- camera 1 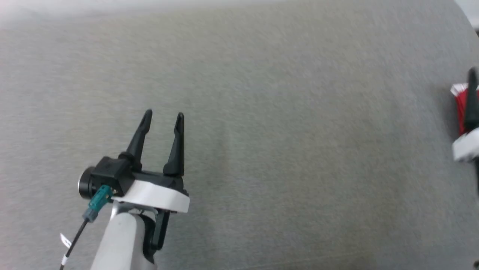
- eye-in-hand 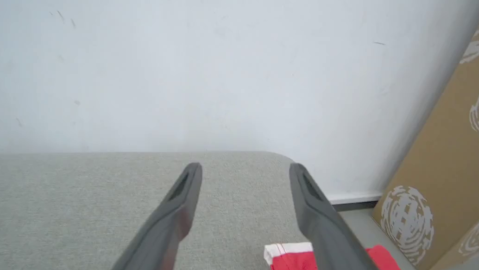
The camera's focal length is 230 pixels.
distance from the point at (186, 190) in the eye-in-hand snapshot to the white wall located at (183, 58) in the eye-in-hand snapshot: 17 in
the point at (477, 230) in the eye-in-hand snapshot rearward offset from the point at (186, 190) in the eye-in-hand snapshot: 17 in
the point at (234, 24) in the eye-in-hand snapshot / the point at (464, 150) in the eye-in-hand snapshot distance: 25 in
